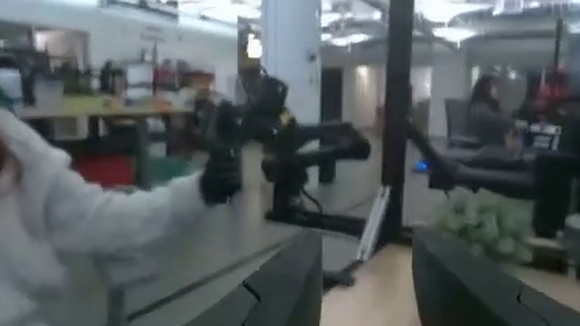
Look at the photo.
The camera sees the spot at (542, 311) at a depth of 0.06 m.
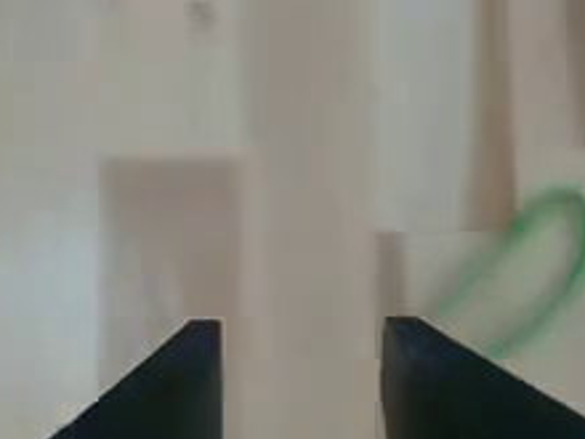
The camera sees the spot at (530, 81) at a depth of 0.29 m.
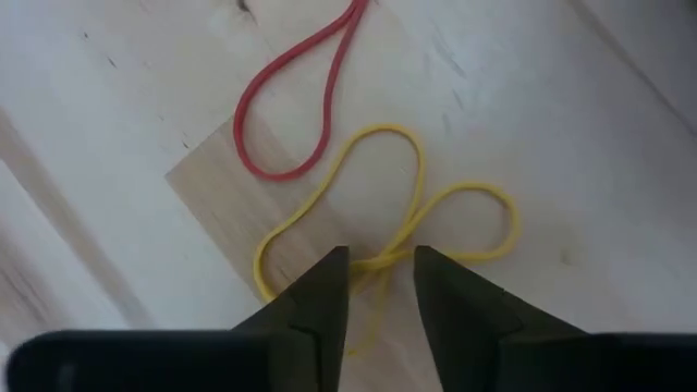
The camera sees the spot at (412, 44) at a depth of 0.09 m.
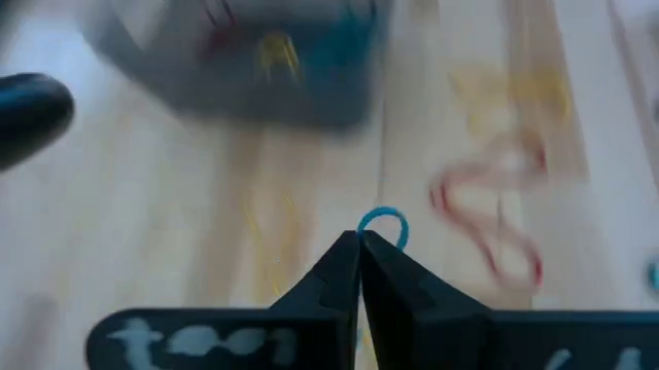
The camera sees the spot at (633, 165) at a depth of 0.21 m.
